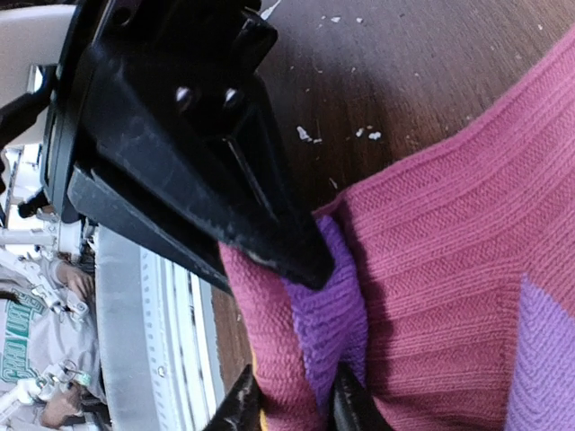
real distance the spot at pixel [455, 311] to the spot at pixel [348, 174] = 6 centimeters
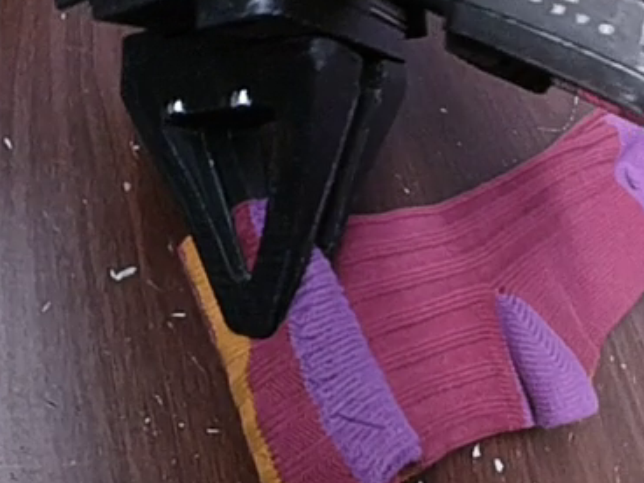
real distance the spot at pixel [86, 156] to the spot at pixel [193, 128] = 5 centimeters
